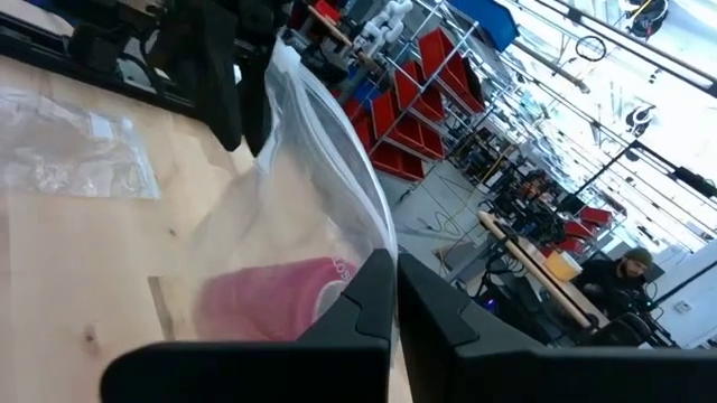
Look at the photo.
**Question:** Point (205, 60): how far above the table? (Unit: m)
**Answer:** 0.213 m

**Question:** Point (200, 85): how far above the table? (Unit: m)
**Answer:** 0.198 m

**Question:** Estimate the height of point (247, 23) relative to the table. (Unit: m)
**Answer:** 0.238 m

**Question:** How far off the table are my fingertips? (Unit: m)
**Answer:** 0.239 m

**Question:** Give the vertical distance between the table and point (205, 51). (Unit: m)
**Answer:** 0.217 m

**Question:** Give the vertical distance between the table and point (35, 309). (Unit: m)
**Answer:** 0.000 m

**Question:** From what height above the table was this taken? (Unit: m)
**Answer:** 0.280 m

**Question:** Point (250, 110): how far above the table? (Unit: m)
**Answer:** 0.199 m

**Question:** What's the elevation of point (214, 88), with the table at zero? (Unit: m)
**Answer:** 0.205 m

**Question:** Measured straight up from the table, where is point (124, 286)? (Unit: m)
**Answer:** 0.000 m

